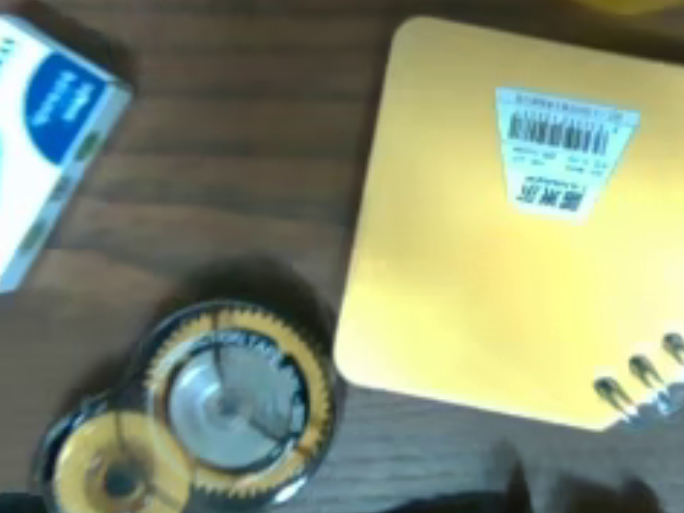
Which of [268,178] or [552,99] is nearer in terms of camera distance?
[552,99]

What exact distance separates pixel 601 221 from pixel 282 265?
2.83 inches

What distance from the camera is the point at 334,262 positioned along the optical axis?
0.707 feet

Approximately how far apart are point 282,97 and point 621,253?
8.4cm

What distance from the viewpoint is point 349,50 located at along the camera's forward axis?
0.703 ft

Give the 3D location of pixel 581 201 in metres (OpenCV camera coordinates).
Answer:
(0.051, -0.012, 0.195)

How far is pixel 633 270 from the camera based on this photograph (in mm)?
193

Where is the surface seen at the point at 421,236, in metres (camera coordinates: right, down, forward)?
(0.017, -0.004, 0.200)

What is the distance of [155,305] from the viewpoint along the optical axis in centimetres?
22.1

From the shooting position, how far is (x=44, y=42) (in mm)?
208

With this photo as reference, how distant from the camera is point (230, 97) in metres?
0.22

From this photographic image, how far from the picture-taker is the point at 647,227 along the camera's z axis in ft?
0.63

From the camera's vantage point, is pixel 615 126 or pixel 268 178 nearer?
pixel 615 126

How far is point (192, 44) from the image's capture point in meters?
0.22

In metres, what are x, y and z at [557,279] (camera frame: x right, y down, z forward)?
(0.046, 0.005, 0.196)

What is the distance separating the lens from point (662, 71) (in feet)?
0.63

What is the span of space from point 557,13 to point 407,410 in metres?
0.10

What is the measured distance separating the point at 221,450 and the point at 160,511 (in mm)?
18

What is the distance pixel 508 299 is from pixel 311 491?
0.06 meters

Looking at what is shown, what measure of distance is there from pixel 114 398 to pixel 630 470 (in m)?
0.12
